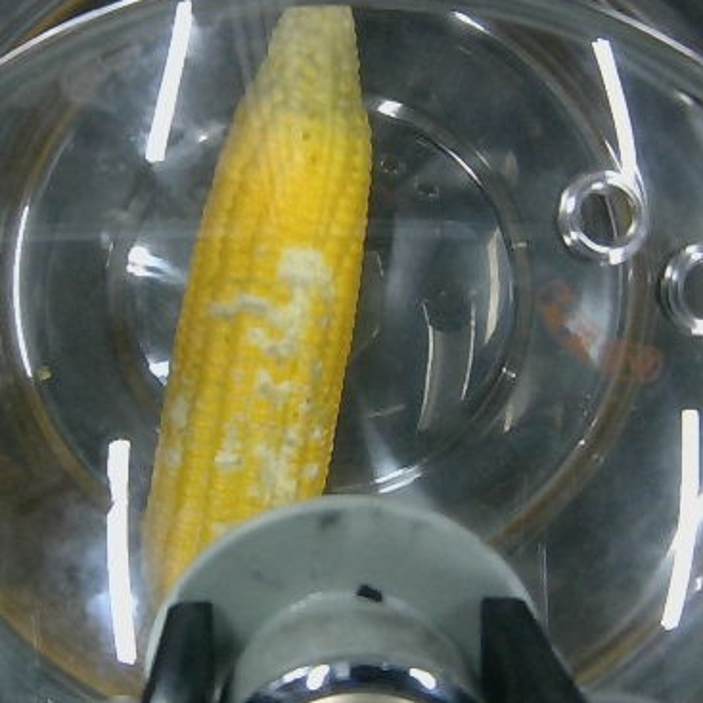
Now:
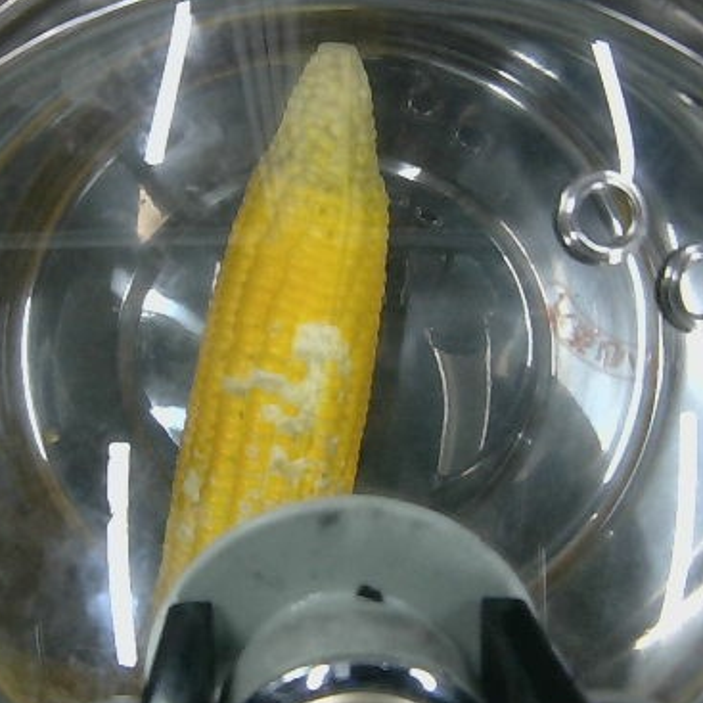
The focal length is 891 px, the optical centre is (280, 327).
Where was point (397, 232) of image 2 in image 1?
[382, 170]
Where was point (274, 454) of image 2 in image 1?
[260, 378]
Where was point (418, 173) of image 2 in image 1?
[401, 109]
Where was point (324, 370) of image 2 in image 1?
[308, 295]
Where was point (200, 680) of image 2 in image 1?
on the gripper
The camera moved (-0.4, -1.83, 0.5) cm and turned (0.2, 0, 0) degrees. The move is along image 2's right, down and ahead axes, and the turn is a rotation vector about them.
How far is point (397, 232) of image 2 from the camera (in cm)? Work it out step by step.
Same point in image 1: (382, 170)
Lens distortion: small
Without the rotation = (382, 170) rotated by (-0.2, 0, 0) degrees = (382, 173)
Parallax in y = 173 − 232 = -59 px
Pixels from centre = 173 − 327 = -154 px
Depth = (focal length × move down − pixels from centre × move ahead) ÷ parallax = (891 × (-1.83) − (-154) × 0.5) ÷ (-59) = (-1630.53 − (-77)) ÷ (-59) = -1553.53 ÷ (-59) = 26.3 cm
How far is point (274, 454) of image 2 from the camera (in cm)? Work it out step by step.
Same point in image 1: (260, 378)
Lens distortion: small
Without the rotation = (260, 378) rotated by (-0.2, 0, 0) degrees = (260, 381)
Parallax in y = 381 − 454 = -73 px
Pixels from centre = 381 − 327 = 54 px
Depth = (focal length × move down − pixels from centre × move ahead) ÷ parallax = (891 × (-1.83) − 54 × 0.5) ÷ (-73) = (-1630.53 − 27) ÷ (-73) = -1657.53 ÷ (-73) = 22.7 cm
